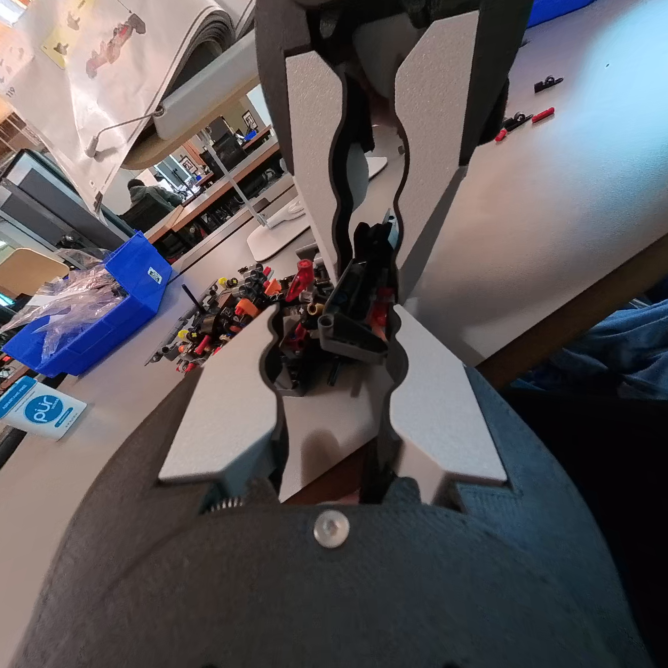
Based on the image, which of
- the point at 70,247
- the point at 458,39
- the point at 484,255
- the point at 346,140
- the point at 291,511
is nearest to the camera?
the point at 291,511

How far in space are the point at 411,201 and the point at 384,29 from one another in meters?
0.063

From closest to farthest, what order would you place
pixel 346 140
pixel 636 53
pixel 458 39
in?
pixel 458 39
pixel 346 140
pixel 636 53

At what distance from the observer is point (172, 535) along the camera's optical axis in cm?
4.8

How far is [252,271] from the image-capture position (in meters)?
0.213

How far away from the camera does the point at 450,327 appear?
153 mm

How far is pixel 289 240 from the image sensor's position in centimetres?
37.0

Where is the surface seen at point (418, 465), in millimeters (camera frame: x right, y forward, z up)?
(20, 65, -31)

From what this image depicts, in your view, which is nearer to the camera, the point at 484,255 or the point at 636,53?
the point at 484,255

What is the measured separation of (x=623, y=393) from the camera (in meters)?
0.493

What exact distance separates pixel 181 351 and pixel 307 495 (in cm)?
18.2

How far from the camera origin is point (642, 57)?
0.220 m

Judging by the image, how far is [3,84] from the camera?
306mm

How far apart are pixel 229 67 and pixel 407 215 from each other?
31.4cm

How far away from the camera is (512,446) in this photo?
0.067 meters

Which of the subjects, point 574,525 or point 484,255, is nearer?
point 574,525

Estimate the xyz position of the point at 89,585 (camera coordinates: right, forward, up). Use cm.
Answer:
(-4.0, 4.6, -4.1)

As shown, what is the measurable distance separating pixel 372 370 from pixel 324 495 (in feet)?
0.227

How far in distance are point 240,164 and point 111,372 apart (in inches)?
78.54

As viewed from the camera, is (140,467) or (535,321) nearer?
(140,467)

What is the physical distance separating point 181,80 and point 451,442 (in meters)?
0.408

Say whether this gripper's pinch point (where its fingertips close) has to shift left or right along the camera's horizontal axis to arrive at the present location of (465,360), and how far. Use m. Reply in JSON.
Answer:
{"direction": "right", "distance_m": 0.063}

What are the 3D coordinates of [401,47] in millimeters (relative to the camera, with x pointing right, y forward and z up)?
(26, 109, 111)

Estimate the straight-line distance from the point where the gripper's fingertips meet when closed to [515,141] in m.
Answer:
0.233

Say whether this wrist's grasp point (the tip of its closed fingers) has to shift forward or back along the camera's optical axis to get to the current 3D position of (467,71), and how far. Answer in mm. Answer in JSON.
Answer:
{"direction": "back", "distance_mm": 61}

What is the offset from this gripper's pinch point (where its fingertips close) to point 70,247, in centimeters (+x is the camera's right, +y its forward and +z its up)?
(-68.1, 57.3, 20.8)

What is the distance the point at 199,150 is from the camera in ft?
15.571
